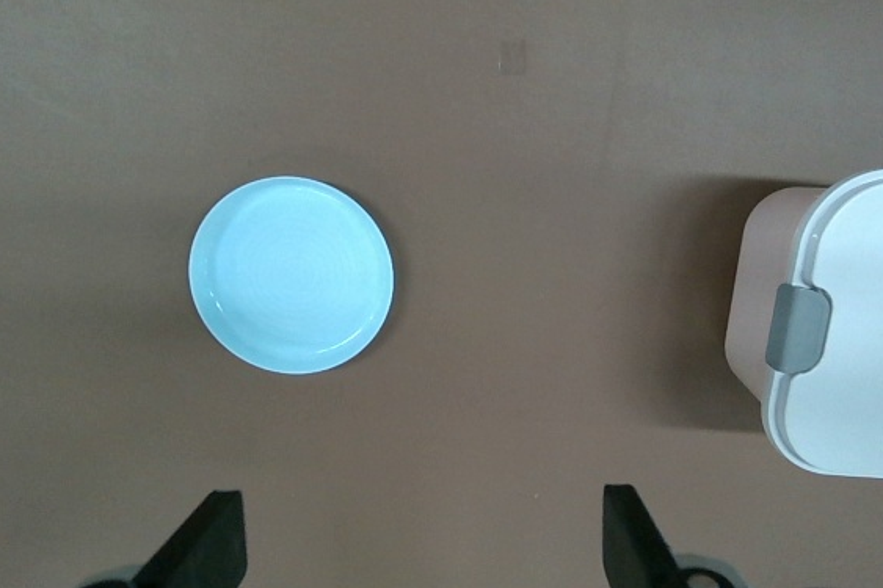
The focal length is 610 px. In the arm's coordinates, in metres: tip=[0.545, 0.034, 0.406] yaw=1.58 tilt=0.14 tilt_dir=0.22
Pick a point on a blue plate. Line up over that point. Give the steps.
Blue plate: at (292, 275)
Spot straight below the gripper: (441, 236)
Gap right in the picture ≈ -0.140 m
Gap up in the picture ≈ -0.033 m
Picture right, in the arm's axes = (cos(yaw), sin(yaw)) = (cos(1.58), sin(1.58)) = (-0.009, 1.000)
Picture up, in the arm's axes = (-sin(yaw), cos(yaw)) = (-1.000, -0.009)
Move = gap right · picture right + gap up · picture up = -0.140 · (-0.009, 1.000) + (-0.033) · (-1.000, -0.009) = (0.034, -0.140) m
Target = tip + move = (0.545, 0.034) + (0.034, -0.140) = (0.579, -0.106) m
Distance to move = √(0.034² + (-0.140)²) = 0.144 m
Lined up before the move (within 0.02 m)? 0.144 ≥ 0.02, so no
